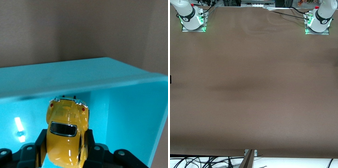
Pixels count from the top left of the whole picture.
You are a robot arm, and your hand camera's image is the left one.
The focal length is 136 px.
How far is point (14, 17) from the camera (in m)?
0.154
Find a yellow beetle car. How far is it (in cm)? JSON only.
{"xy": [66, 135], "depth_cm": 13.2}
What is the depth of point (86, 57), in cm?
19.2
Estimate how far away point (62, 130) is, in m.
0.133
